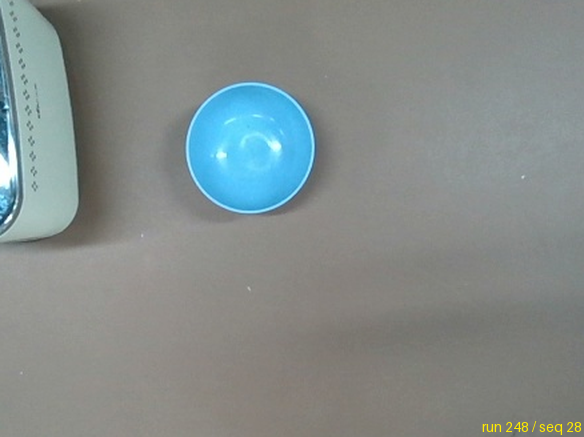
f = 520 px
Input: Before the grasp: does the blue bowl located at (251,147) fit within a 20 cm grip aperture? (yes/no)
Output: Yes
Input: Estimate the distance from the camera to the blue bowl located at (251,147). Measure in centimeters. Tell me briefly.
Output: Its depth is about 58.4 cm.
